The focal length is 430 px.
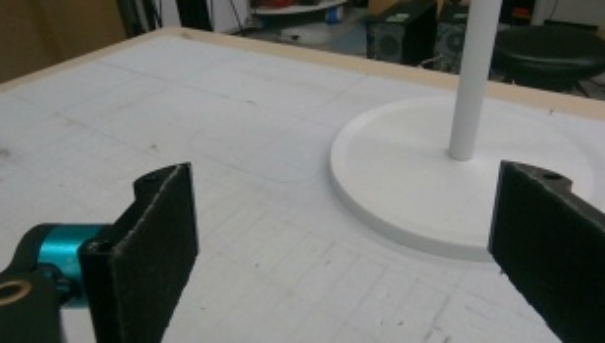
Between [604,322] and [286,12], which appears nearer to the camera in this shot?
[604,322]

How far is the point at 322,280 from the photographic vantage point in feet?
0.831

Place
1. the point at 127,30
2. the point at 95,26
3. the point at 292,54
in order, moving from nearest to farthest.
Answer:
the point at 292,54 < the point at 95,26 < the point at 127,30

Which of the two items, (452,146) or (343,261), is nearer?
(343,261)

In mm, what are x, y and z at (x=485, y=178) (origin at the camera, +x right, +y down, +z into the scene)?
(131, 5, 306)

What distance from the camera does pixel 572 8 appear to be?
1.675 meters

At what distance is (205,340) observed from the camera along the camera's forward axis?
225mm

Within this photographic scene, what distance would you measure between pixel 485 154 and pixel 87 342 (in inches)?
11.67

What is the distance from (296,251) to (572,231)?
21.0 cm

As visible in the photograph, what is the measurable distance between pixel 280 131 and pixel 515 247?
0.326 m

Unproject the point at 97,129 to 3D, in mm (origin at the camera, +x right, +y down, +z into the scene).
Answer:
(-214, -44, 443)

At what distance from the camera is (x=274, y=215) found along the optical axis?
0.305 meters

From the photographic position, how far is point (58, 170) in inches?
14.93

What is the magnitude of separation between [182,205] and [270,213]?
0.216m

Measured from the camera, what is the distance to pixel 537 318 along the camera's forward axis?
0.728 ft

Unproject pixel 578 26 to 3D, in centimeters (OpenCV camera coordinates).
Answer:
(110.3, -57.9, 171.1)

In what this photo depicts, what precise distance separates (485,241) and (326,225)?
0.329 feet

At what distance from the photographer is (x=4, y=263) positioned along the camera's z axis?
28.5 centimetres

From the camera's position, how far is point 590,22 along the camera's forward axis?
1.653 metres

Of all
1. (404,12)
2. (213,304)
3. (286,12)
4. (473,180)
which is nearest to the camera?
(213,304)

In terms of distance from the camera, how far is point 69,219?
0.319 metres

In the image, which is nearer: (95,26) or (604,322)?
(604,322)

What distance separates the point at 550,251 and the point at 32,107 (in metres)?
0.567
